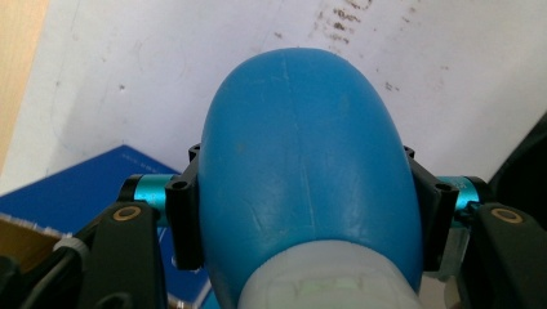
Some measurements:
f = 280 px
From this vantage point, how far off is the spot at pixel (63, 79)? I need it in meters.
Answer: Close to 0.295 metres.
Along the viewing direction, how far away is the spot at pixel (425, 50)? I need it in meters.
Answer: Close to 0.281 metres.
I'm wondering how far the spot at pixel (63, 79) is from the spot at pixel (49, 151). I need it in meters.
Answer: Estimated: 0.086 metres.
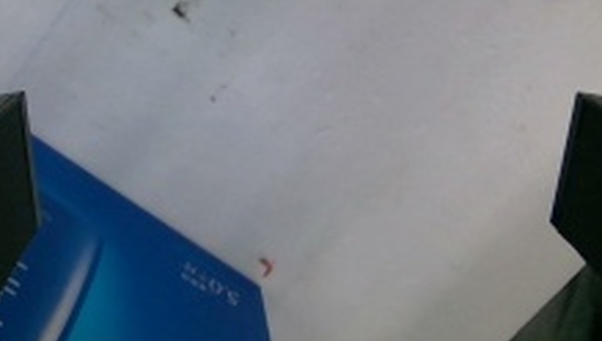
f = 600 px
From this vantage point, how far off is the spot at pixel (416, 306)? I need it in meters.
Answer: Close to 0.339 metres.
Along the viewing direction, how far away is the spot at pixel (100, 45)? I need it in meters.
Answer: Close to 0.251 metres.
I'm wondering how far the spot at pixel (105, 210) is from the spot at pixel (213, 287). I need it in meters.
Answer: Estimated: 0.059 metres.
